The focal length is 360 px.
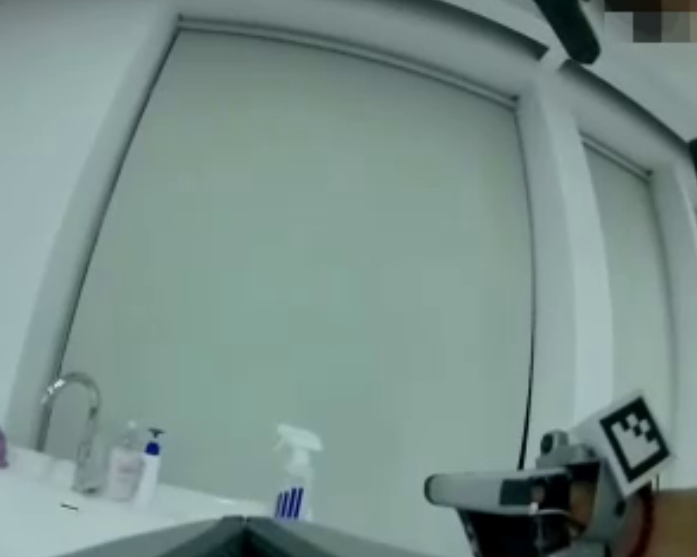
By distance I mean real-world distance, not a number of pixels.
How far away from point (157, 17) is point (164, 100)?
34.7cm

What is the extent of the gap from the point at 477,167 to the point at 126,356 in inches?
56.91

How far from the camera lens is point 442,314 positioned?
1191 mm

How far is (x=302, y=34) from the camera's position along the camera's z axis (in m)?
1.423

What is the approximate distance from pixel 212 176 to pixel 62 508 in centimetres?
103.0

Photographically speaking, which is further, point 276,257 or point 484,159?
point 484,159

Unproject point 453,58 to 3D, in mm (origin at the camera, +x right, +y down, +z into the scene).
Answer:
(489, -955, 1525)

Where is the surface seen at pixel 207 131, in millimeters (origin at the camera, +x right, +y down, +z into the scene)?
(-462, -530, 1166)

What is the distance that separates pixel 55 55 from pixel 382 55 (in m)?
1.278

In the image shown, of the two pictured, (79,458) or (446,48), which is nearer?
(79,458)

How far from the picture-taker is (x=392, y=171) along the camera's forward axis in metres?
1.323

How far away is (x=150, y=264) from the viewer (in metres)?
0.951

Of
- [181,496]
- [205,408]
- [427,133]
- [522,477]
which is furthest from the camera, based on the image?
[427,133]

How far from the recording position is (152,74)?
117.5 cm

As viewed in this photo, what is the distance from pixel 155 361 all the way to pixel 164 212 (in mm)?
474

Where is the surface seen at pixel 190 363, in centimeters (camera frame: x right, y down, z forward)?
(-42.8, 23.0, 89.3)

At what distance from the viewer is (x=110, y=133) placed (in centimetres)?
94.2

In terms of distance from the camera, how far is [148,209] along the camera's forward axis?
1.006m

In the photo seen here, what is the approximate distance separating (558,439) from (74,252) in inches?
43.83

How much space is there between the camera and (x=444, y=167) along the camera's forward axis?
55.56 inches

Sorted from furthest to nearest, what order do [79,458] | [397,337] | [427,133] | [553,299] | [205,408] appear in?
[427,133], [553,299], [397,337], [205,408], [79,458]

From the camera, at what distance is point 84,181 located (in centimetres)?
83.5
